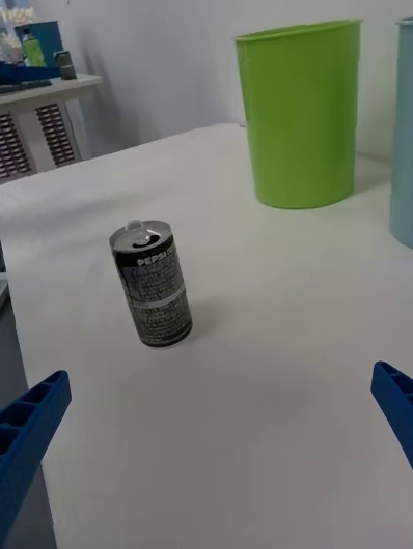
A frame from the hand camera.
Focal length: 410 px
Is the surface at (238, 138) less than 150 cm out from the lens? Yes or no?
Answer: yes
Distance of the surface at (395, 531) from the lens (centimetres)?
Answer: 21 cm
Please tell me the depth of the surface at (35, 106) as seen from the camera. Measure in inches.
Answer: 60 in
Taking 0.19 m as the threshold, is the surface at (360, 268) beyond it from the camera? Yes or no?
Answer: yes
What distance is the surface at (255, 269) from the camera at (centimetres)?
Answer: 45 cm
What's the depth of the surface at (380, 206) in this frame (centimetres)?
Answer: 53 cm
